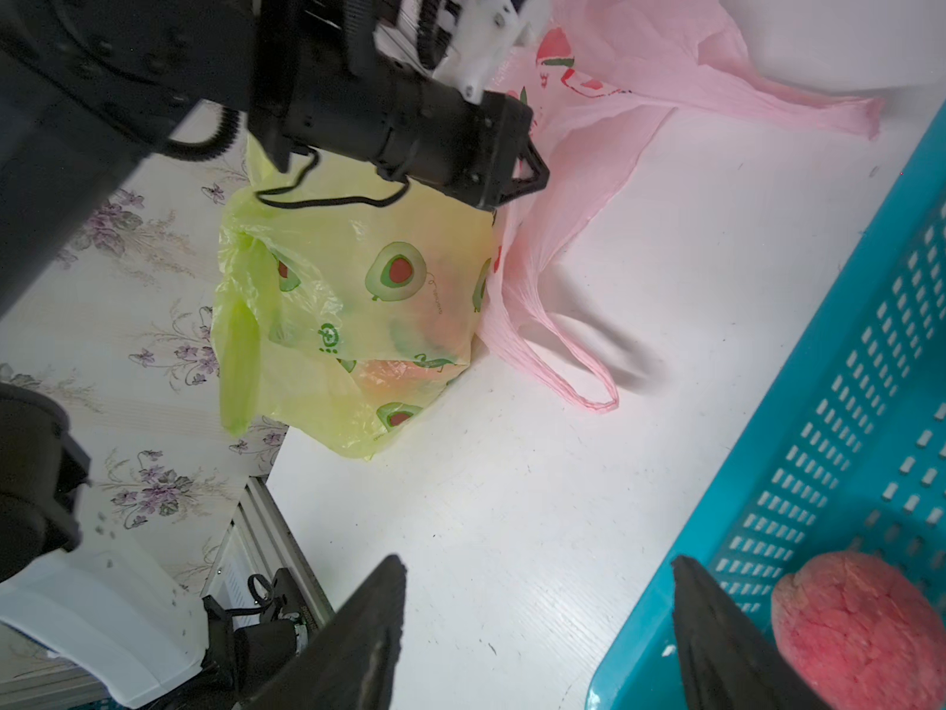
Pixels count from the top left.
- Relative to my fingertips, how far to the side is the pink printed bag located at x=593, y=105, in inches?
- right 2.2 inches
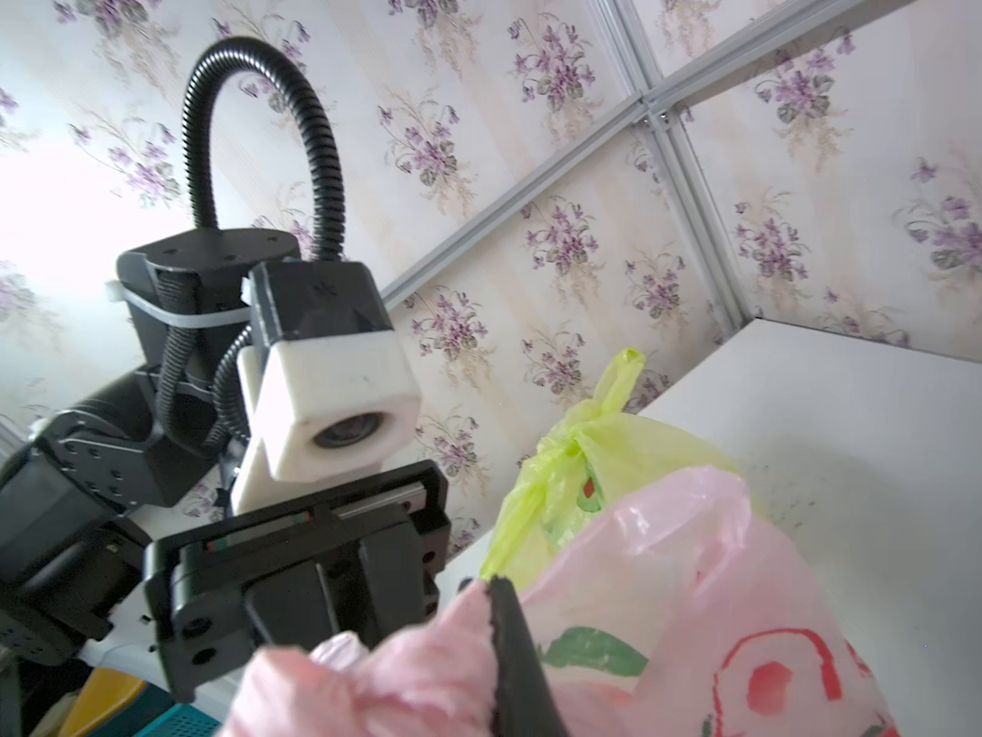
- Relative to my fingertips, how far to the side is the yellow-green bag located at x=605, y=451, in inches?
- right 4.4 inches
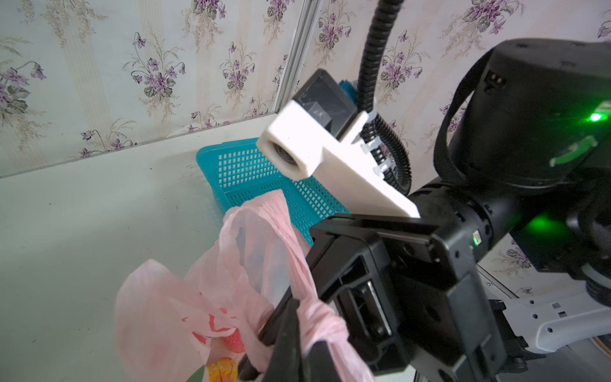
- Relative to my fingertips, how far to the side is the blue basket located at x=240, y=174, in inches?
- left 5.6 inches
